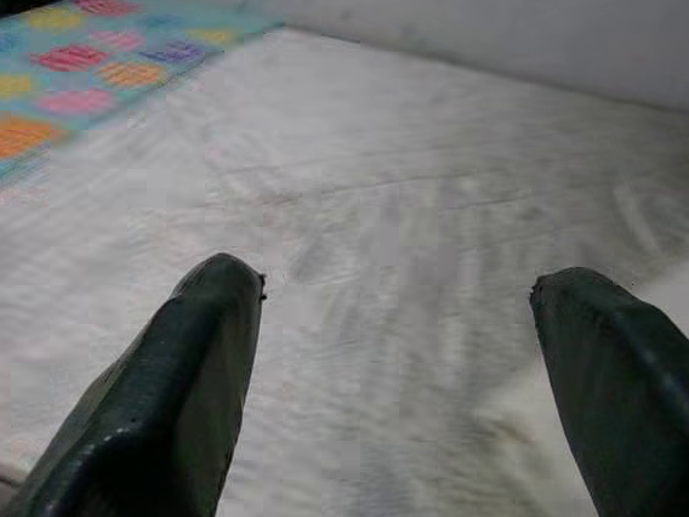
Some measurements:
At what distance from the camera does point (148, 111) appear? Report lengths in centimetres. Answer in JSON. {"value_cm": 89.7}
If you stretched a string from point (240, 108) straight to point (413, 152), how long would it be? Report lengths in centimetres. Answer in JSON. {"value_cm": 34.1}
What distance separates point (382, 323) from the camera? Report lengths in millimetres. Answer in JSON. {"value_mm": 548}
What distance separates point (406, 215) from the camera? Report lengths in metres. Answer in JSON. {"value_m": 0.726}
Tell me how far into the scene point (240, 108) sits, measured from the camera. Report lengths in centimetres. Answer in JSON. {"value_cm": 94.7}
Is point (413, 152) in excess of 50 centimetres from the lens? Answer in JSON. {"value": true}
